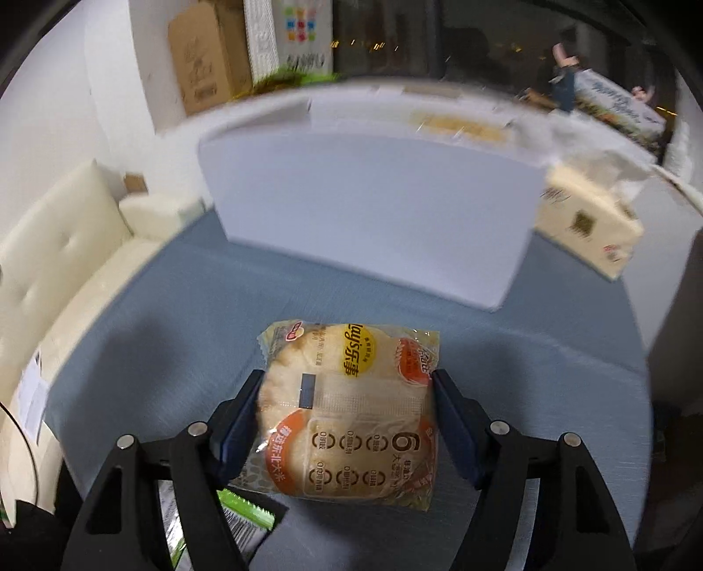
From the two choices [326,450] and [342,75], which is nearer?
[326,450]

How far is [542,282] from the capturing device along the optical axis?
19.8 centimetres

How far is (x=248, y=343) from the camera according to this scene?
0.610 feet

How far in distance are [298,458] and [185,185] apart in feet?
2.940

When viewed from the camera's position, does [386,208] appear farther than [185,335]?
No

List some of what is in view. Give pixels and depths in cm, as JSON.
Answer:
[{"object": "blue tabletop", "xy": [175, 308], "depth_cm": 21.7}, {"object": "white box", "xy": [373, 211], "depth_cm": 17.1}]

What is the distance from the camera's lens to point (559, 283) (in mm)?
195

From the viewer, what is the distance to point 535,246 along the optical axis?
23.0 cm

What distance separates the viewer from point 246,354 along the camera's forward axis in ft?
0.589

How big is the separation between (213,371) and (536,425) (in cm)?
22.0

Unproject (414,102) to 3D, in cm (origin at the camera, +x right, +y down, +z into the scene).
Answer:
(8.2, -24.6, 25.4)

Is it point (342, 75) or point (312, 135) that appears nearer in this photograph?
point (312, 135)

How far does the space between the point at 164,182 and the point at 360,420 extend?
1029 millimetres

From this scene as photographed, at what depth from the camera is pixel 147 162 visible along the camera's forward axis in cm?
68.3

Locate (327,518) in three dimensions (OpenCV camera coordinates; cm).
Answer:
(-1.0, 11.3, 10.9)

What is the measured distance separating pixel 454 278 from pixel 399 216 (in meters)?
0.059

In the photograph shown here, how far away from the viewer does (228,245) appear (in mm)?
270

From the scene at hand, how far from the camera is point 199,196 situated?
69.8cm
